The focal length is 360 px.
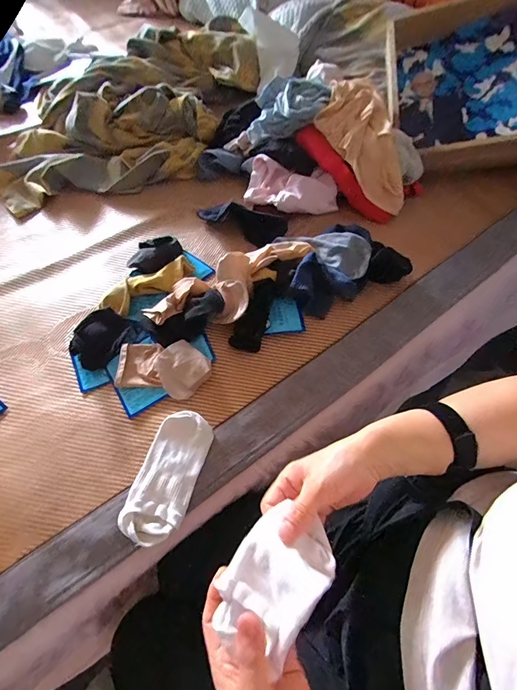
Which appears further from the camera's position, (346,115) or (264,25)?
(264,25)

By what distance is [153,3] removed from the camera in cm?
124.1

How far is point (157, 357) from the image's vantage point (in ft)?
1.739

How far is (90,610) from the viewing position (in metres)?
0.426

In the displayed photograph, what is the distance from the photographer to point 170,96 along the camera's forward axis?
0.780 metres

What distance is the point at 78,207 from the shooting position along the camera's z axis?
0.748m

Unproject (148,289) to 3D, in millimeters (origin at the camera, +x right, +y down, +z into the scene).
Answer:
(-184, -93, 597)

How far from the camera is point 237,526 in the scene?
57.4 centimetres

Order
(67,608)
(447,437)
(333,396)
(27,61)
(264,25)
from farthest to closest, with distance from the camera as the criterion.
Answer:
(27,61), (264,25), (333,396), (67,608), (447,437)

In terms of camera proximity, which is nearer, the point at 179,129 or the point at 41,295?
the point at 41,295

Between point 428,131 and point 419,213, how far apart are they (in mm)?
236

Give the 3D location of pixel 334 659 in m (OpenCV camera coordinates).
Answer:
(0.080, 0.332, 0.385)

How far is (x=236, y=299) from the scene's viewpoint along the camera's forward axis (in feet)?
1.826

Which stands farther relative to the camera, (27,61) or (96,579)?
(27,61)

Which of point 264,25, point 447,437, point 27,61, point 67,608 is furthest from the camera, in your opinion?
point 27,61

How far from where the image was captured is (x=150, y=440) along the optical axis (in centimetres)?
49.8

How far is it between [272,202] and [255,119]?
0.620 ft

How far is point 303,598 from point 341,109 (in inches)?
29.59

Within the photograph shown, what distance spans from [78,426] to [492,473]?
0.514 metres

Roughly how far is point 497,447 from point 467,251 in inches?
17.42

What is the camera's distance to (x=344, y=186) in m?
0.684

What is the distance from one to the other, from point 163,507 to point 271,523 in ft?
0.612

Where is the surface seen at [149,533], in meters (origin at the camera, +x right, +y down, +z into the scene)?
(-0.132, 0.228, 0.434)
